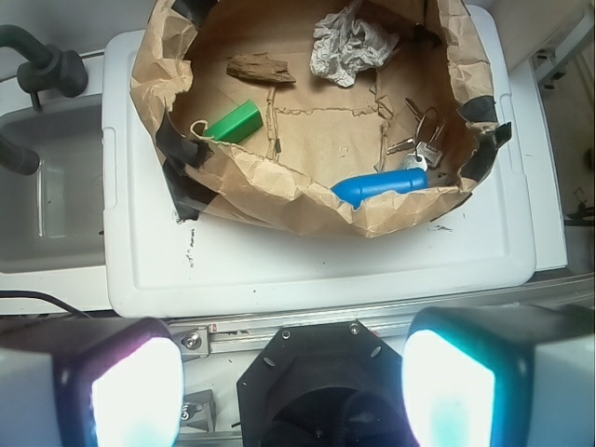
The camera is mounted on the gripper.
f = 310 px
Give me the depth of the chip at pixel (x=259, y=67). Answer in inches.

11.8

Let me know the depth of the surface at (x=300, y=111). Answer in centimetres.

30.4

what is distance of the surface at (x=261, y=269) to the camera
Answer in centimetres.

29.6

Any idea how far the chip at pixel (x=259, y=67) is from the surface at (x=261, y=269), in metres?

0.199

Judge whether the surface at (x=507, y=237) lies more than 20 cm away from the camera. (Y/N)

Y

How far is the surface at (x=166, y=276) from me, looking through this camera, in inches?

11.8

